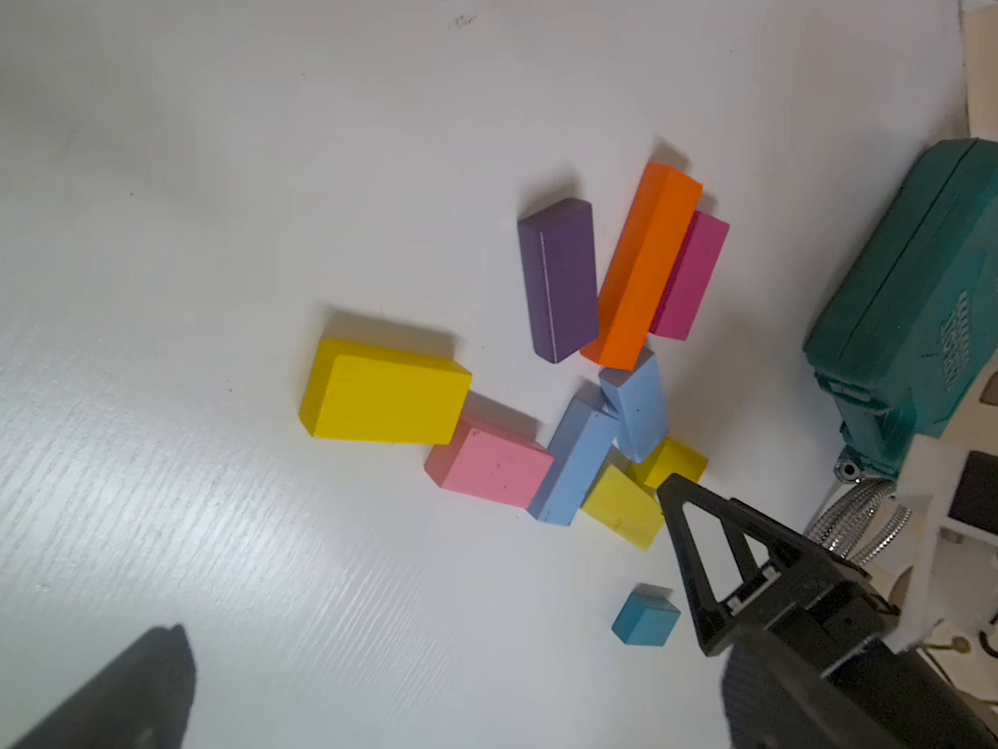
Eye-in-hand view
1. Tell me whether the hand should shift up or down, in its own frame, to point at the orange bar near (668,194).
Up.
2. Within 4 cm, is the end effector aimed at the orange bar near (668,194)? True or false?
False.
